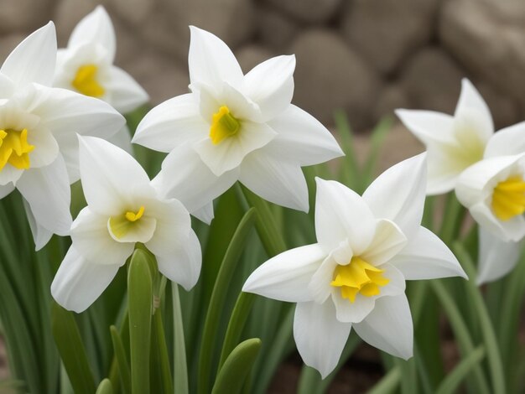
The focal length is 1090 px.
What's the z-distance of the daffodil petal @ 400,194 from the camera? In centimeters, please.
approximately 37.7 centimeters
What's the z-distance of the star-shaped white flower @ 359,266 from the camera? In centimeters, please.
approximately 37.2 centimeters
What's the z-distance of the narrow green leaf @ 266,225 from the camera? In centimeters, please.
approximately 43.3 centimeters
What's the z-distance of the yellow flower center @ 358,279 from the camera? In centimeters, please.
approximately 36.9 centimeters
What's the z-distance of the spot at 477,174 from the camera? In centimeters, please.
approximately 48.0 centimeters
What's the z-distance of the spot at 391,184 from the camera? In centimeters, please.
approximately 37.8 centimeters
